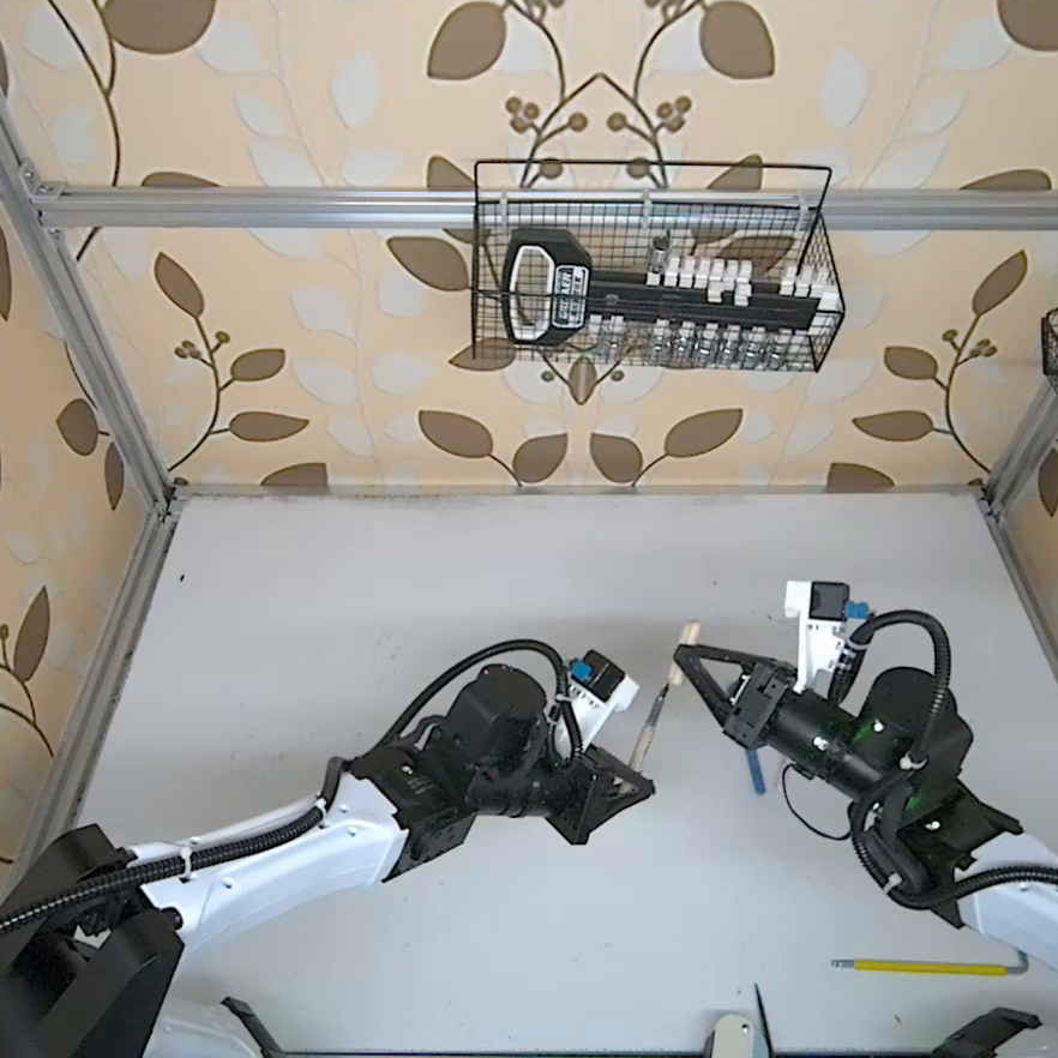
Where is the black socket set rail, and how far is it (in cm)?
(690, 308), 83.5 cm
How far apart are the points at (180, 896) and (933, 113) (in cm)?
94.7
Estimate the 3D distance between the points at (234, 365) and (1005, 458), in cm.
102.6
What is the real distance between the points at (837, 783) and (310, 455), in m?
0.825
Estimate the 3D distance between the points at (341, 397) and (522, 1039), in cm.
76.9
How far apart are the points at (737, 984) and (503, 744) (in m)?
0.376
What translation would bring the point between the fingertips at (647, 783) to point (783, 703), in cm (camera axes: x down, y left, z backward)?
-8.4, -9.5, 9.3
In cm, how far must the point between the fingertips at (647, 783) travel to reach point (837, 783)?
17.6
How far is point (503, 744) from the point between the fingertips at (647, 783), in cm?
19.6
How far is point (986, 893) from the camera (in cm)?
56.7
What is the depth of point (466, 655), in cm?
78.1
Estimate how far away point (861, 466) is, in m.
1.233
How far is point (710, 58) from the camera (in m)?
0.834
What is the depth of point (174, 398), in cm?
114.6
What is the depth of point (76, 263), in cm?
100.0
